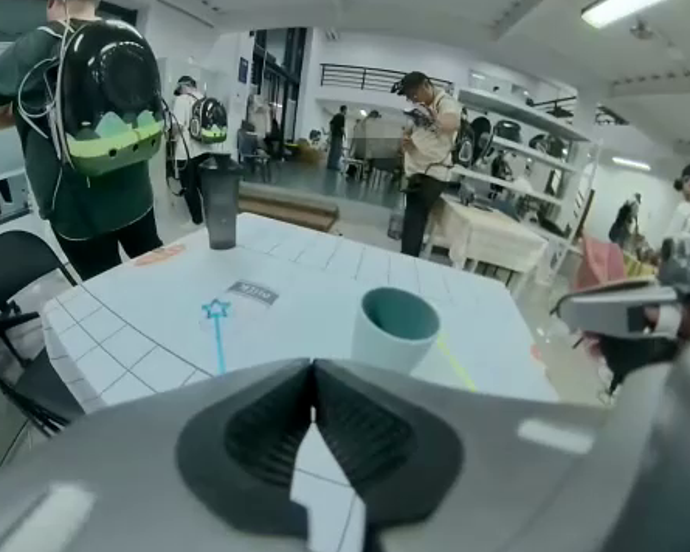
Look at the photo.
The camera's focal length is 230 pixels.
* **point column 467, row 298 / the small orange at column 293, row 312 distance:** not found
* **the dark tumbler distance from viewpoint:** 44.1 centimetres
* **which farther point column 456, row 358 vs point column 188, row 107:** point column 188, row 107
